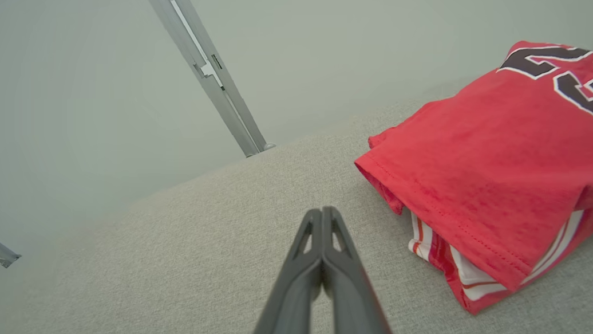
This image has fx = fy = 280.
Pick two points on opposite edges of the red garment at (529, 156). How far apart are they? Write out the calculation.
Physical size: about 14.9 cm
Edges: (477, 79), (585, 238)
Size in the image = sqrt((585 - 477)^2 + (238 - 79)^2) = 192 px
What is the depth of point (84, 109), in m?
0.720
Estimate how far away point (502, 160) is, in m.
0.180
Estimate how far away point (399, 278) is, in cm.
21.5
